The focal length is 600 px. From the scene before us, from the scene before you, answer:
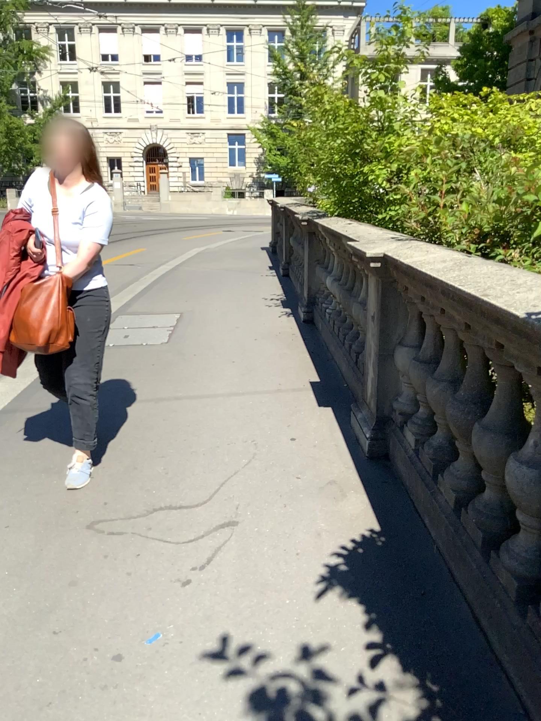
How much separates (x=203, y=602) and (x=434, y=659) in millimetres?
764

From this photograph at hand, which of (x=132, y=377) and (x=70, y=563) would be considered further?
(x=132, y=377)

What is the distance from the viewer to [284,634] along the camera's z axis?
1882 millimetres

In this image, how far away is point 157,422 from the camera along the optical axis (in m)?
3.61

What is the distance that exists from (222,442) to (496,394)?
1.73 m

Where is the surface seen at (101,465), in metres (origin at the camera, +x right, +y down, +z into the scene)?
(-0.87, 0.55, 3.07)

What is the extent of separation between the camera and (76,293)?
281 centimetres

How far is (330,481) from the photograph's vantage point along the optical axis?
283 centimetres

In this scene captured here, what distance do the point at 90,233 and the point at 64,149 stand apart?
1.27 feet

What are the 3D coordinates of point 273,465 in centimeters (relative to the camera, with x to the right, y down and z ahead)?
(1, 54, 302)

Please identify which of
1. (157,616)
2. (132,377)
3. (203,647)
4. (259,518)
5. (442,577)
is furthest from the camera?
(132,377)

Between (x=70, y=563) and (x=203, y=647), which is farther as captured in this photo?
(x=70, y=563)

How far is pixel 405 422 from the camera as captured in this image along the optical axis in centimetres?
288

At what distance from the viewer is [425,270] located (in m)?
2.16

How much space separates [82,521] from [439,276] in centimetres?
176

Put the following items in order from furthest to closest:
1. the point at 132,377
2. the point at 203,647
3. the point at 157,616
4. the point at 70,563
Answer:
the point at 132,377, the point at 70,563, the point at 157,616, the point at 203,647

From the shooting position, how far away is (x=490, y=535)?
1.93 m

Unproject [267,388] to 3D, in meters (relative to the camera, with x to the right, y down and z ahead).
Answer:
(-0.03, 0.21, 4.13)

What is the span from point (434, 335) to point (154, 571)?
1496mm

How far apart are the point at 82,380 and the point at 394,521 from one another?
1569mm

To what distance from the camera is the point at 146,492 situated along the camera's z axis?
2.77 m

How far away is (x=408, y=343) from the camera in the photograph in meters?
2.88

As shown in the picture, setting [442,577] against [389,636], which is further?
[442,577]
